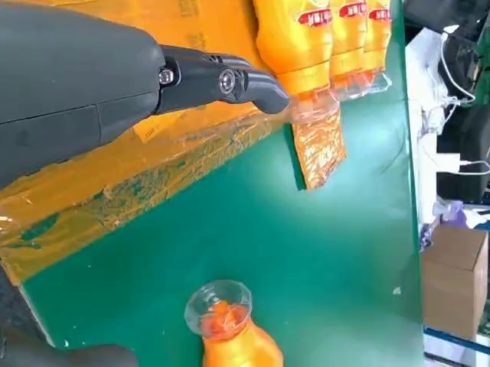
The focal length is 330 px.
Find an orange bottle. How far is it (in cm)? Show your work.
Location: (296, 34)
Edge pixels: (264, 61), (330, 56)
Span in pixels = √((330 − 264)² + (61 − 56)²) = 66 px
Actual span ≈ 6.8 cm
Distance from the camera = focal length × actual span / span in pixels = 330 × 6.8 / 66 = 34.0 cm
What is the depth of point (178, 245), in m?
0.306
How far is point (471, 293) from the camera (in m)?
0.786
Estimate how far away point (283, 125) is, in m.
0.406
